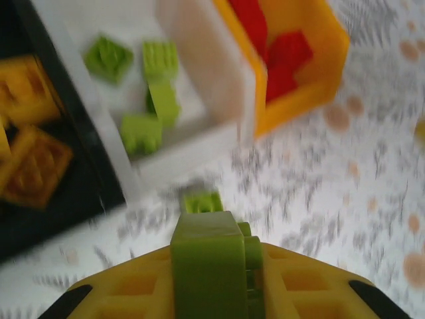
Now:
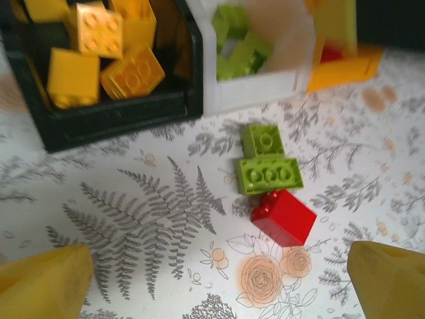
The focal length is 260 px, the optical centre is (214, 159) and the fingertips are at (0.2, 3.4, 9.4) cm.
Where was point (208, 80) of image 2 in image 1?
[120, 174]
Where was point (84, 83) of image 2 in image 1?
out of view
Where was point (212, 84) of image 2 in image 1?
[127, 175]
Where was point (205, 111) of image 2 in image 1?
[127, 198]
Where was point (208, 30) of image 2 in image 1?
[106, 126]
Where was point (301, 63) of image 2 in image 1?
[241, 114]
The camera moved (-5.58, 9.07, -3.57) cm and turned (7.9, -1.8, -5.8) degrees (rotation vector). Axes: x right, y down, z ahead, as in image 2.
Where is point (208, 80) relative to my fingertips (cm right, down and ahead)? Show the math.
Same point in image 1: (120, 174)
Lens distortion: small
With the camera's turn undone = (120, 174) rotated by (-7.9, 1.8, 5.8) degrees = (125, 201)
Disparity in y = 201 - 80 = 121 px
Pixels from centre = 201 - 159 = 42 px
Depth = (focal length × move down - pixels from centre × move ahead) / disparity = (260 × 9.07 - 42 × (-3.57)) / 121 = (2358.2 - (-149.94)) / 121 = 2508.14 / 121 = 20.7 cm
Right of the camera = (x - centre x) × depth / focal length = (208 - 214) × 20.7 / 260 = -0.5 cm
Down from the camera = (y - centre y) × depth / focal length = (80 - 159) × 20.7 / 260 = -6.3 cm
Offset = (right, down, depth) - fingertips = (-0.5, -6.3, 20.7) - (0.2, 3.4, 9.4) = (-0.7, -9.7, 11.3) cm
Would the fingertips close on that exact spot? no
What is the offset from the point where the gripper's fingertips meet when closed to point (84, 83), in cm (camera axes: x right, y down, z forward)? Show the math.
Same point in image 1: out of view, so can't triangulate
Estimated depth ≈ 19.3 cm
Right of the camera ≈ -9.8 cm
Down from the camera ≈ -5.7 cm
Offset = (right, down, depth) - fingertips = (-9.8, -5.7, 19.3) - (0.2, 3.4, 9.4) = (-10.0, -9.1, 9.9) cm
Would the fingertips close on that exact spot? no
